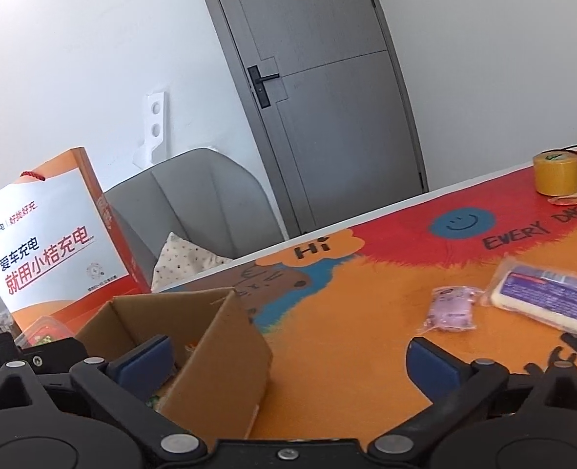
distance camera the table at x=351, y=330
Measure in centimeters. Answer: Roughly 34.9 cm
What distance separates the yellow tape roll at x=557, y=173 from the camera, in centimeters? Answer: Roughly 41.9 cm
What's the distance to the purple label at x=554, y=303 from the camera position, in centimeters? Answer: Roughly 24.3 cm
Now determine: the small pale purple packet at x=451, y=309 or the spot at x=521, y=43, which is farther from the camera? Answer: The spot at x=521, y=43
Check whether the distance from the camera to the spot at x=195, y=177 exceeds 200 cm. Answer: No
